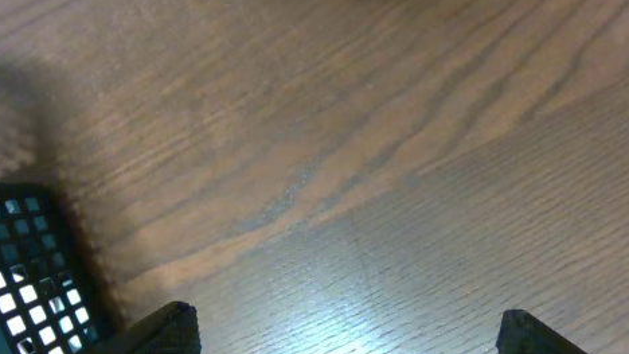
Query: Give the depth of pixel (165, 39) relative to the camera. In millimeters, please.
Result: About 278 millimeters.
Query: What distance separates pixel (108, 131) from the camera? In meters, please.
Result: Depth: 0.288 meters.
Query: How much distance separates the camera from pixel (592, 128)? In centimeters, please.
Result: About 24.1 centimeters from the camera.
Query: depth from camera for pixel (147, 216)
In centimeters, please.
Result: It's roughly 28.8 centimeters from the lens.
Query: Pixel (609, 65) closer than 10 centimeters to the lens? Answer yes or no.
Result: no
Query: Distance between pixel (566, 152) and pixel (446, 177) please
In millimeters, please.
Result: Close to 71 millimeters.
